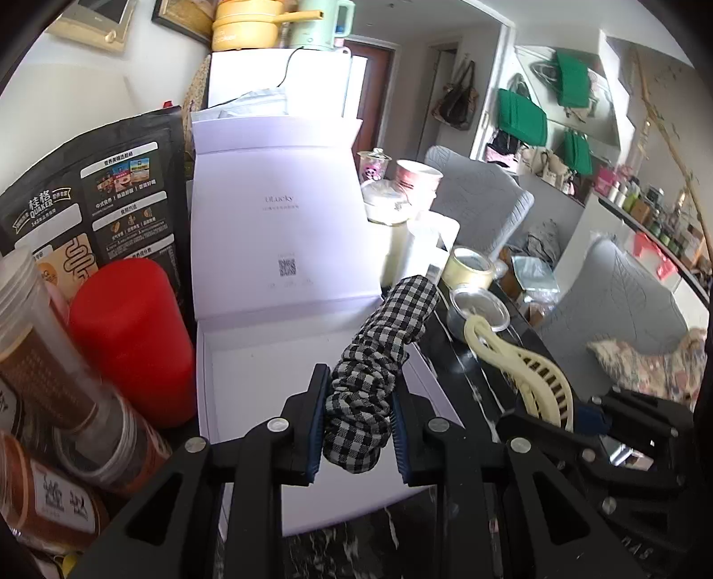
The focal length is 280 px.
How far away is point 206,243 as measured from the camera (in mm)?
275

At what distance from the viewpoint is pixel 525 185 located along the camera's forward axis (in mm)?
1867

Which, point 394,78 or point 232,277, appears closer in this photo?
point 232,277

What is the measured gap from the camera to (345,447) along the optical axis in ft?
0.28

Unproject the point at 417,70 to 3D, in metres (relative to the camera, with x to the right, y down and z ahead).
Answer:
(0.687, -2.480, 2.303)

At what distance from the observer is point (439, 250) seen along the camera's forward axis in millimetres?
443

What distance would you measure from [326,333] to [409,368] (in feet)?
0.38

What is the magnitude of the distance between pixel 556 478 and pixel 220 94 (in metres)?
1.01

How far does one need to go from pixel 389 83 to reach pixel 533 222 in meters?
2.58

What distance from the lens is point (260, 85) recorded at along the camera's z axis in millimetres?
641

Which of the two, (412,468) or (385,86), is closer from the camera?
(412,468)

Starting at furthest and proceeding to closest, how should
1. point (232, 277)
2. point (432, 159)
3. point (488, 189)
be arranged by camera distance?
1. point (432, 159)
2. point (488, 189)
3. point (232, 277)

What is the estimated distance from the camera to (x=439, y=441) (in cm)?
6.8

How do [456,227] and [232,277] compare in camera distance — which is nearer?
[232,277]

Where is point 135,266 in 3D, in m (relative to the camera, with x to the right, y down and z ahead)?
(-0.180, -0.021, 0.171)

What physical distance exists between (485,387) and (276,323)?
28.0cm

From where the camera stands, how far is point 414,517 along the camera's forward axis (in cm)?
18.7

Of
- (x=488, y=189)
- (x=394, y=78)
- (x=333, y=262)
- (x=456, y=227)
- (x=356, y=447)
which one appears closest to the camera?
(x=356, y=447)

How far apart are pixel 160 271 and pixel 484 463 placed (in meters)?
0.24

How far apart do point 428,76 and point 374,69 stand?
975 millimetres

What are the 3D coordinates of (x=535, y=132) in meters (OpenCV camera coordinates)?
(1.207, -1.076, 1.337)

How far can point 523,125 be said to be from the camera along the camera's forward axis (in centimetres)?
131.2

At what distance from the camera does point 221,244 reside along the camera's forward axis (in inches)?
11.07
